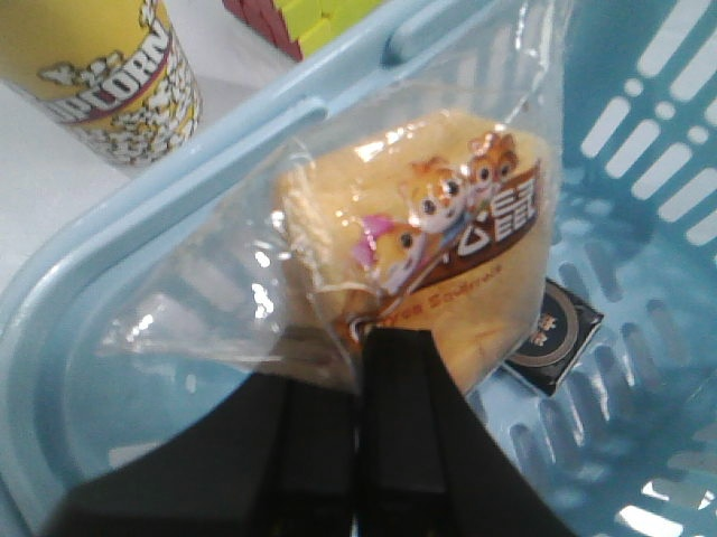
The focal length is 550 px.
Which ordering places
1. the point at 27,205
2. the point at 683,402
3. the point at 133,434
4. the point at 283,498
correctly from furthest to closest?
the point at 27,205 → the point at 683,402 → the point at 133,434 → the point at 283,498

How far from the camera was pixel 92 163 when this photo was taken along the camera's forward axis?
39.1 cm

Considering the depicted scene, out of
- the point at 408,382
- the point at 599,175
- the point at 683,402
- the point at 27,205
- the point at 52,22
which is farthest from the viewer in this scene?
the point at 27,205

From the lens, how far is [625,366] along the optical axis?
0.311 metres

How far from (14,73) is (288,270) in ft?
0.755

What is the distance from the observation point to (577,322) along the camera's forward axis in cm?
29.4

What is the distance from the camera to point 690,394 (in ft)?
0.993

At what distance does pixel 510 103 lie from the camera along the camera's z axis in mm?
171

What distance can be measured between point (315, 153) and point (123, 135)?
0.250 metres

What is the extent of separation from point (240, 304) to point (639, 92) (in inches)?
9.21

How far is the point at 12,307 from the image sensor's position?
0.507ft

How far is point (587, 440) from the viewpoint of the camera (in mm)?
300

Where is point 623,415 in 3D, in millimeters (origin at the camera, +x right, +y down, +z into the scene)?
(144, 94, 303)

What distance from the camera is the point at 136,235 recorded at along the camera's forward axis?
17.0 centimetres

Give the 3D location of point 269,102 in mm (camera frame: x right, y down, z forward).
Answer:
(-29, -45, 175)

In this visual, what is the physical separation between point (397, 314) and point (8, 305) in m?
0.110

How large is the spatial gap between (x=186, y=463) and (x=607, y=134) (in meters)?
0.305

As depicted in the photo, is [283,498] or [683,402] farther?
[683,402]

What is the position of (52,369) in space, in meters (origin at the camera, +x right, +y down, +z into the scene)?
(-0.089, 0.036, 0.160)

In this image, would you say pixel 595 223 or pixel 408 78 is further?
pixel 595 223

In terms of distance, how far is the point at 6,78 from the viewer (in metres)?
0.281

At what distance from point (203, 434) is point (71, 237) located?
0.358 feet

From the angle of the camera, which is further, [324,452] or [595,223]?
[595,223]
